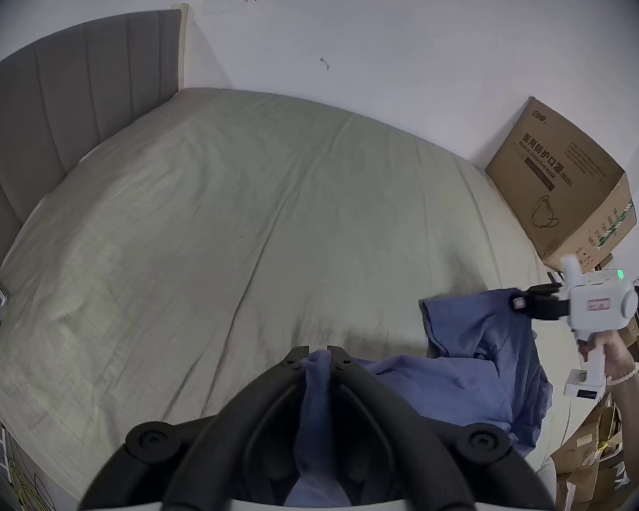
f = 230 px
d(the point at (x=224, y=322), the point at (x=359, y=329)) (inches) = 6
farthest of the point at (x=440, y=123) and the point at (x=382, y=333) = point at (x=440, y=123)
the point at (x=224, y=322) camera range (inches) = 9
range to the point at (x=359, y=329) (inches) = 11
the point at (x=296, y=276) z-depth (inches) = 12
the point at (x=195, y=223) range from camera (inches) = 12
depth of the point at (x=349, y=115) (inches) = 30
